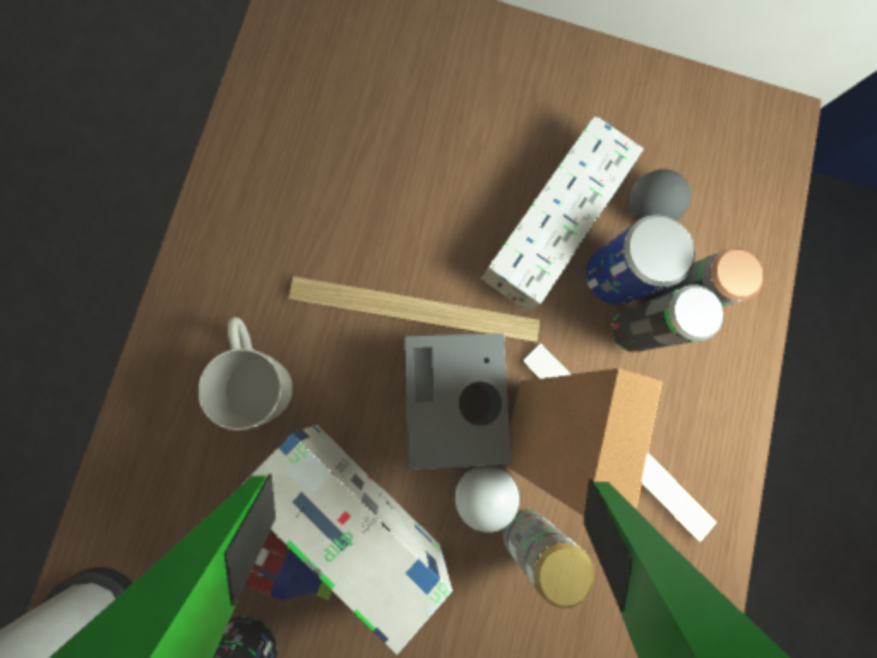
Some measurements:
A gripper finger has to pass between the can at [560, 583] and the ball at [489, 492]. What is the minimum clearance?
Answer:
0.7 cm.
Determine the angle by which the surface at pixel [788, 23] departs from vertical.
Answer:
0 deg.
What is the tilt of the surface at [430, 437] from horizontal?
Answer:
0 deg.
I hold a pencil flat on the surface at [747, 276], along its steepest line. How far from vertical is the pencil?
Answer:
90 deg.
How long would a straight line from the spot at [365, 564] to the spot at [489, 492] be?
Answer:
14.1 cm.
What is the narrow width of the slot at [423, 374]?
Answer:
1.9 cm.
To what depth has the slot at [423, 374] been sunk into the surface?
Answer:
1.1 cm.
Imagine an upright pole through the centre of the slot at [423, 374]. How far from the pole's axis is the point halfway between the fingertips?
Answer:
5.5 cm.
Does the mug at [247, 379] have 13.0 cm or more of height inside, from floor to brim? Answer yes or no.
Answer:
No.
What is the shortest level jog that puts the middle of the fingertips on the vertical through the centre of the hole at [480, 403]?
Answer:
7.7 cm.
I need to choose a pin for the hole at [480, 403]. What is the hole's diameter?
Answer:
4.5 cm.
